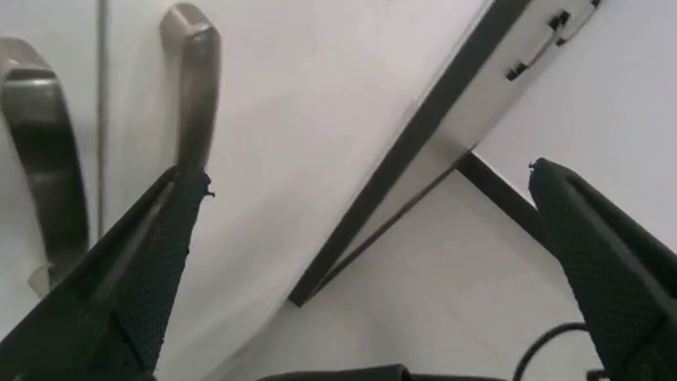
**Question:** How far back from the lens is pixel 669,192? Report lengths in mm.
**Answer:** 861 millimetres

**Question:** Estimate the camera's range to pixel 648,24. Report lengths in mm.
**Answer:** 764 millimetres

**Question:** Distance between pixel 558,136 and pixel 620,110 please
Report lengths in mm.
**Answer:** 133 millimetres

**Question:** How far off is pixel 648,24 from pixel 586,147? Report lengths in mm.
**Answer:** 256 millimetres

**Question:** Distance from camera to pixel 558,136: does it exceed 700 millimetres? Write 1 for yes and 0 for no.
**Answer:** 1

